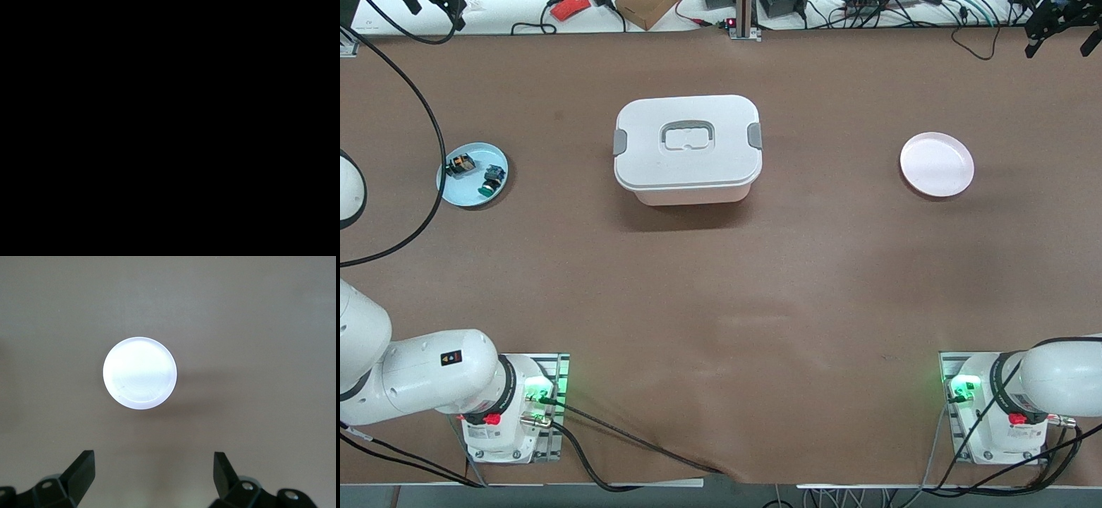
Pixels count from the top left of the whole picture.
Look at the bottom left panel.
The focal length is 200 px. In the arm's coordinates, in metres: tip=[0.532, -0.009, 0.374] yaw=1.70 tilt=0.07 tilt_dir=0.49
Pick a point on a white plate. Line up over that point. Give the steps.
White plate: pixel (139, 373)
Going straight down, the gripper lands at: (160, 380)
Error right in the picture ≈ -0.052 m
Error up in the picture ≈ 0.019 m
Picture right, in the arm's axes = (cos(yaw), sin(yaw)) = (cos(1.70), sin(1.70)) = (-0.129, 0.992)
Picture up, in the arm's axes = (-sin(yaw), cos(yaw)) = (-0.992, -0.129)
Move = error right × picture right + error up × picture up = -0.052 × (-0.129, 0.992) + 0.019 × (-0.992, -0.129) = (-0.012, -0.054) m
New position = tip + move = (0.532, -0.009) + (-0.012, -0.054) = (0.520, -0.063) m
Distance to move = √((-0.012)² + (-0.054)²) = 0.055 m
Lined up to begin with (within 0.02 m)? 0.055 ≥ 0.02, so no
